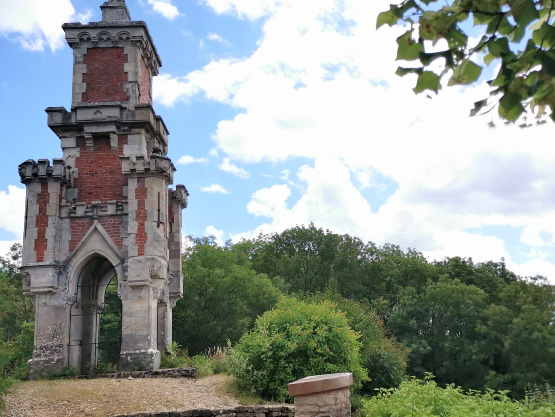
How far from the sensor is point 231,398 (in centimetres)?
1201

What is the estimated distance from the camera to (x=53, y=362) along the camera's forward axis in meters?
15.1

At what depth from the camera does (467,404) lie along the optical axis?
729cm

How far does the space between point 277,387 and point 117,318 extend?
66.2 ft

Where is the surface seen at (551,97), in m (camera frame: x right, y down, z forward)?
(1.36, -0.55, 2.66)

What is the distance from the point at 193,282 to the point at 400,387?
73.4ft

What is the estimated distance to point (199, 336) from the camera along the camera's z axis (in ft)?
96.4

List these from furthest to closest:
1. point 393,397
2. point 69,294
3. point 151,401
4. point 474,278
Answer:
point 474,278 > point 69,294 > point 151,401 > point 393,397

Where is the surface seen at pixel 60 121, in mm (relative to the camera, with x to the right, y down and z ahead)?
(-6505, -2615, 16871)

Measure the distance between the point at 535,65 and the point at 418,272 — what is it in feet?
127

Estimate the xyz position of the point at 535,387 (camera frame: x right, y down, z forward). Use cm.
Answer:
(1382, 959, 2877)

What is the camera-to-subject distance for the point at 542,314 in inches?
1269

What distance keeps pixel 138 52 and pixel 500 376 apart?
26.7 meters

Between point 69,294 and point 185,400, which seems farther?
point 69,294

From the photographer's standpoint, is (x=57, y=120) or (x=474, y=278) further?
(x=474, y=278)

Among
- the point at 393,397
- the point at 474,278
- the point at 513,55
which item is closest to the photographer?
the point at 513,55

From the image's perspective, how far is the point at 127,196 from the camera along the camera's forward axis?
16.4 metres

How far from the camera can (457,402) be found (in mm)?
7568

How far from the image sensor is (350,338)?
13516 mm

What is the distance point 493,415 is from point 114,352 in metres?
25.3

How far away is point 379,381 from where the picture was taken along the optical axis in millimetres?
17242

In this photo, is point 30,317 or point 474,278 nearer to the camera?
point 30,317

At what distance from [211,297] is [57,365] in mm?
14866
